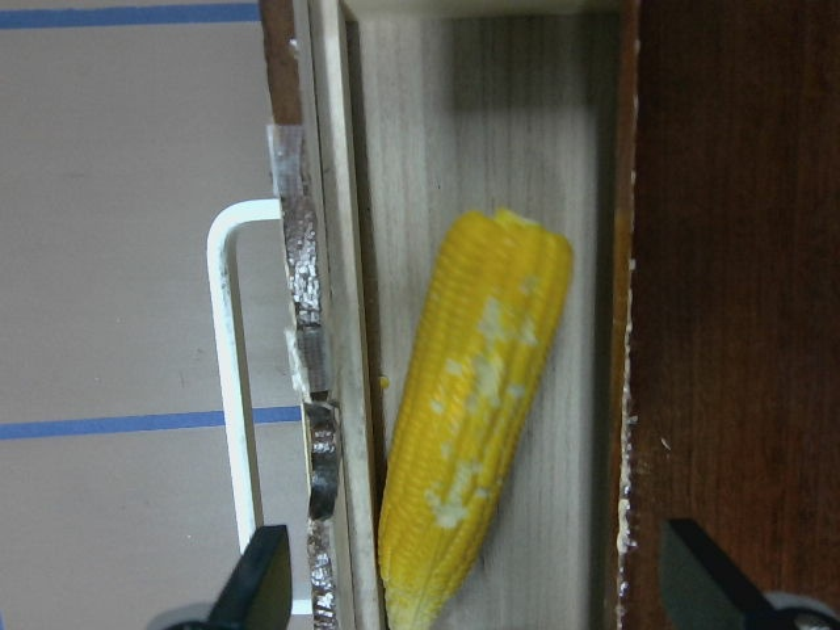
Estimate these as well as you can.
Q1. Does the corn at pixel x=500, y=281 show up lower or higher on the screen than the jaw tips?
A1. higher

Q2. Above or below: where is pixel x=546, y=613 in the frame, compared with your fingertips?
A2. below

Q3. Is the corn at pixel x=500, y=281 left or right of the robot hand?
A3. right

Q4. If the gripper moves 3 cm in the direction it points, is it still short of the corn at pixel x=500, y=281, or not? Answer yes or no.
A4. yes

